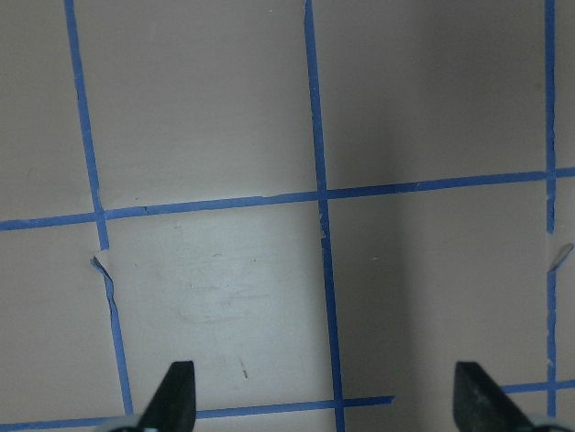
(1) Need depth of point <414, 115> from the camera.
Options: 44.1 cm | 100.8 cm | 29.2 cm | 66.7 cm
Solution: 44.1 cm
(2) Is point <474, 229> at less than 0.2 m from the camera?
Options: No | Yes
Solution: No
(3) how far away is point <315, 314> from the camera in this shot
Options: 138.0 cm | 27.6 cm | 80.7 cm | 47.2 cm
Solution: 47.2 cm
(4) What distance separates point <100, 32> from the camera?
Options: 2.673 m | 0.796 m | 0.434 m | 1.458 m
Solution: 0.434 m
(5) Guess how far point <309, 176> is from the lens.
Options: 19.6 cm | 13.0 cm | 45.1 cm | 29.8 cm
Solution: 45.1 cm
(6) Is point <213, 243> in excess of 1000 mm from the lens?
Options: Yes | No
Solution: No
